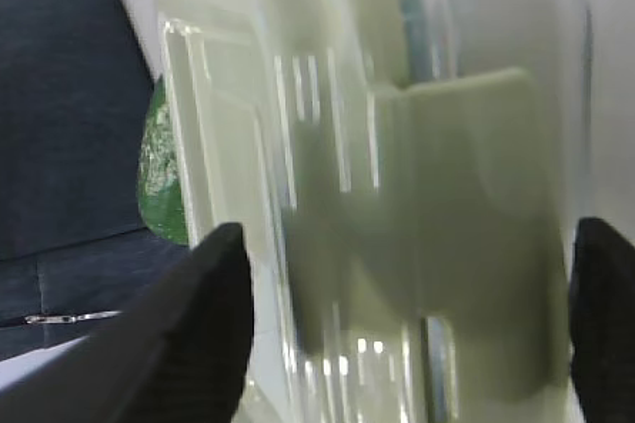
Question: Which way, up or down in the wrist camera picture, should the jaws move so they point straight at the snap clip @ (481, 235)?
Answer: Up

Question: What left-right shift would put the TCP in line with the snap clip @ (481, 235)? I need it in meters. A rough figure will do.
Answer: Right: 0.01 meters

